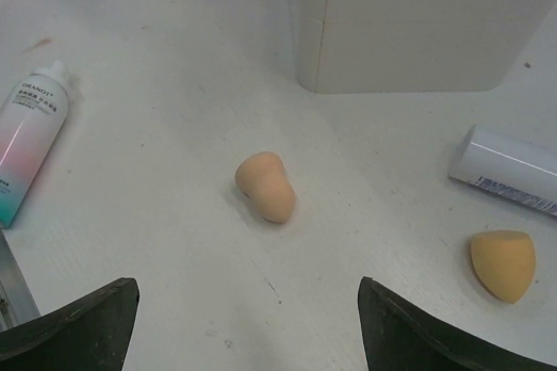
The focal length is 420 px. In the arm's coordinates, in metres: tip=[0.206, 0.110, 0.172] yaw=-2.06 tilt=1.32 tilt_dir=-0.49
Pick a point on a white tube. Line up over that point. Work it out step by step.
White tube: at (513, 168)
Spot straight below the gripper: (255, 361)
Offset right in the picture ≈ 0.192 m
Offset up in the picture ≈ 0.134 m
Picture right, in the arm's axes = (cos(yaw), sin(yaw)) = (cos(-2.06), sin(-2.06)) = (-0.470, -0.883)
Picture up, in the arm's axes = (-sin(yaw), cos(yaw)) = (0.883, -0.470)
Move = offset right * picture right + offset up * picture up = 0.192 * (-0.470, -0.883) + 0.134 * (0.883, -0.470) = (0.028, -0.233) m
Target = tip + move = (0.206, 0.110) + (0.028, -0.233) = (0.234, -0.123) m
Distance to move = sqrt(0.028^2 + (-0.233)^2) = 0.235 m
Lined up to begin with (within 0.02 m)? 0.235 >= 0.02, so no
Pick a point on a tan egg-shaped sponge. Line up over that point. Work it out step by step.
Tan egg-shaped sponge: at (504, 254)
Spot straight below the gripper: (255, 361)
Offset right in the picture ≈ 0.171 m
Offset up in the picture ≈ 0.067 m
Picture right, in the arm's axes = (cos(yaw), sin(yaw)) = (cos(-2.06), sin(-2.06)) = (-0.470, -0.883)
Picture up, in the arm's axes = (-sin(yaw), cos(yaw)) = (0.883, -0.470)
Move = offset right * picture right + offset up * picture up = 0.171 * (-0.470, -0.883) + 0.067 * (0.883, -0.470) = (-0.021, -0.182) m
Target = tip + move = (0.206, 0.110) + (-0.021, -0.182) = (0.185, -0.072) m
Distance to move = sqrt((-0.021)^2 + (-0.182)^2) = 0.183 m
Lined up to begin with (within 0.02 m)? 0.183 >= 0.02, so no
